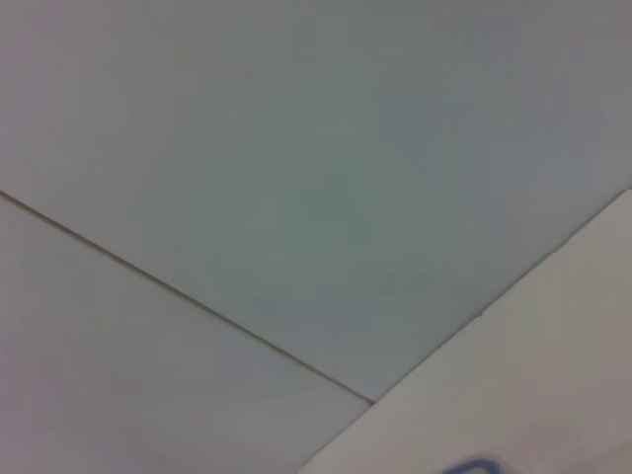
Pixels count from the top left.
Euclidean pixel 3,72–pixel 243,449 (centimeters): 33
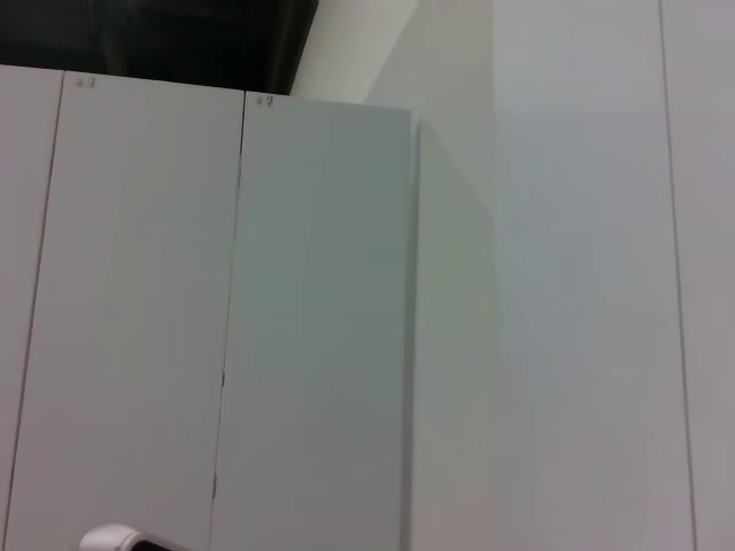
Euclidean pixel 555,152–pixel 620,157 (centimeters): 13
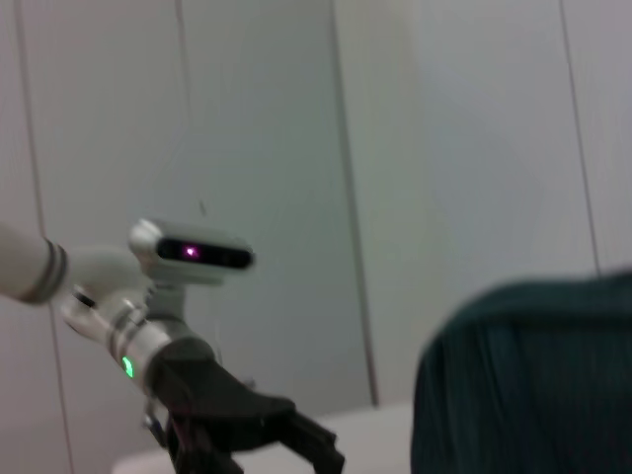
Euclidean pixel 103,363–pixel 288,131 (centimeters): 69
